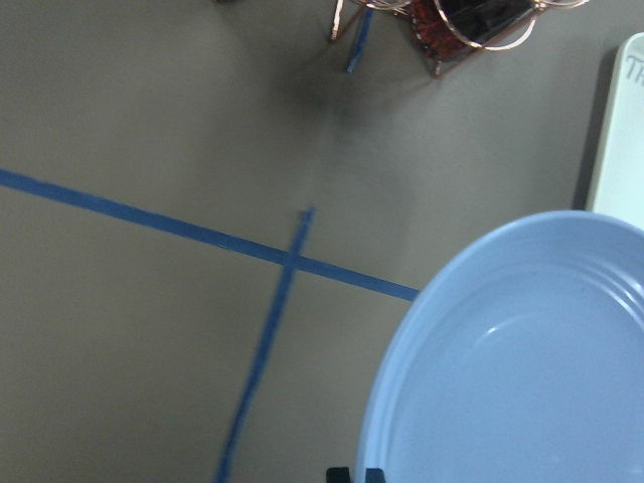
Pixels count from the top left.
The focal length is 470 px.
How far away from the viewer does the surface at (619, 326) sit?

roughly 0.211 m

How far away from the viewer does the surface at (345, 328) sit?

roughly 0.334 m

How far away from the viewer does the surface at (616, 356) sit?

roughly 0.209 m

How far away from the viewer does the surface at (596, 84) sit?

roughly 0.419 m

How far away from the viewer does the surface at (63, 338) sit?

roughly 0.281 m

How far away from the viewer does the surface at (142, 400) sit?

roughly 0.292 m

